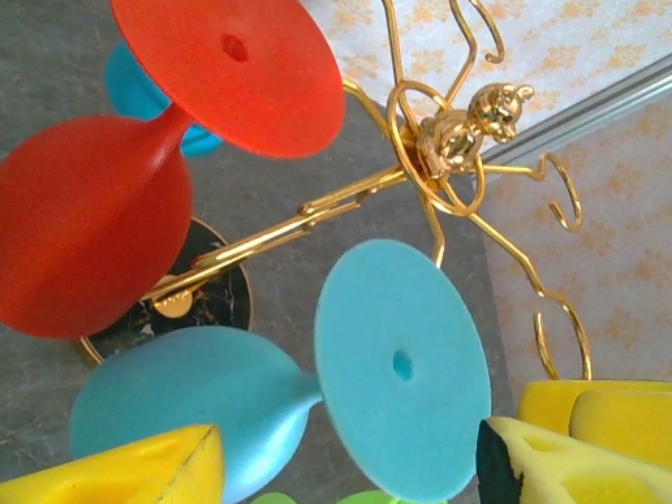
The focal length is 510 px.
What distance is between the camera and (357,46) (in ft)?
2.185

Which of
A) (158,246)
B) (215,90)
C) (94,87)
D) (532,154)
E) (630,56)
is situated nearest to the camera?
(215,90)

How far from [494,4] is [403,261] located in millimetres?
579

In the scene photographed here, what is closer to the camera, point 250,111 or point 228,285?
point 250,111

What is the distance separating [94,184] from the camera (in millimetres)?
179

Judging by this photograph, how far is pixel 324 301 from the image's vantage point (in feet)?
0.428

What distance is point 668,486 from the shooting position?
64 millimetres

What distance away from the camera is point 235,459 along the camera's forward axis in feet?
0.603

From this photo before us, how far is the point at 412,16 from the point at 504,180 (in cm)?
39.2

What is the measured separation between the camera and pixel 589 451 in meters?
0.075

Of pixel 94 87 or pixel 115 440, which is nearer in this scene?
pixel 115 440

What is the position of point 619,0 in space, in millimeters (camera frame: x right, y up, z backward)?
(352, 313, -628)

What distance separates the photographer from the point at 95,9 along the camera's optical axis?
0.482 m

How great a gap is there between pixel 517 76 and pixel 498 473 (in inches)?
30.19

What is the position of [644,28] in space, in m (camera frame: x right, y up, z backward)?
(0.411, 0.299, -0.672)

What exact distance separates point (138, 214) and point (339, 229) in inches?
17.22

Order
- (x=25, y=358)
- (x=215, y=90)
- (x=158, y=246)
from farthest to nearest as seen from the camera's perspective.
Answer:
(x=25, y=358)
(x=158, y=246)
(x=215, y=90)

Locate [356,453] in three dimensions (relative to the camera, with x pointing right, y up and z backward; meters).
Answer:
(0.005, -0.048, -0.121)

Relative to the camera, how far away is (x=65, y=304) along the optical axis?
0.211 metres

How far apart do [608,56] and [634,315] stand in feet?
1.218

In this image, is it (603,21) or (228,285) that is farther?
(603,21)

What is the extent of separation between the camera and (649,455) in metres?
0.130

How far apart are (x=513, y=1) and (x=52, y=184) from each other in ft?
1.995
